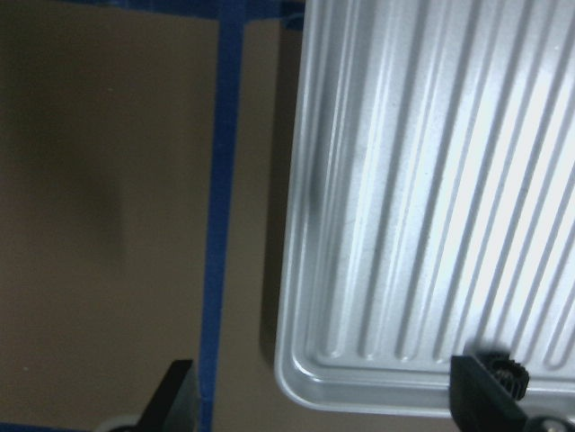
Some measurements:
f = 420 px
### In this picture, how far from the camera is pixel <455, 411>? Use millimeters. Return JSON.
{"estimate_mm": 140}

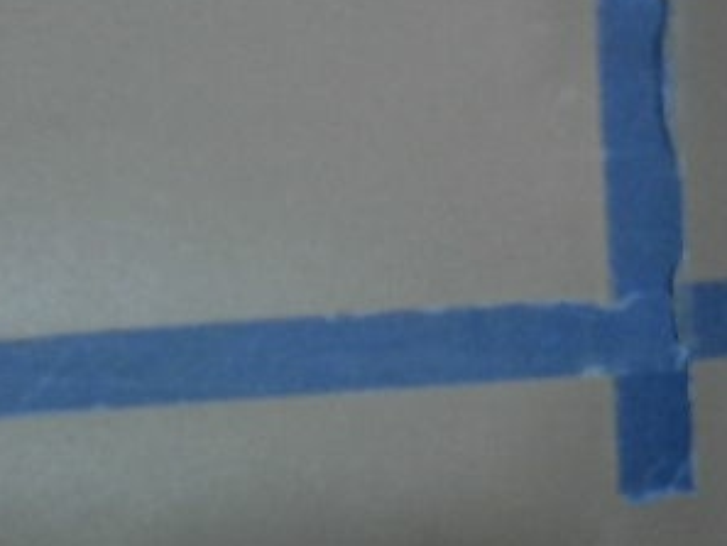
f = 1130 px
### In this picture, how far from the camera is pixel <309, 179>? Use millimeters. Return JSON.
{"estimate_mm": 144}

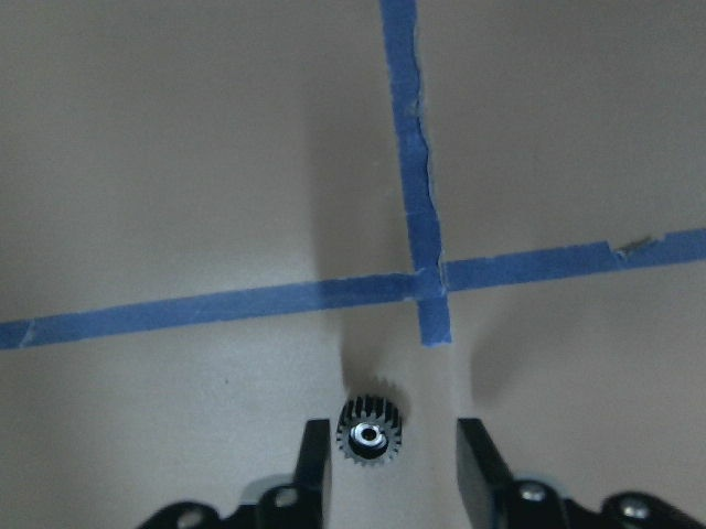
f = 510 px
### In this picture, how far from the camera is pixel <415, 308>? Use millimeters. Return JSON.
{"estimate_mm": 166}

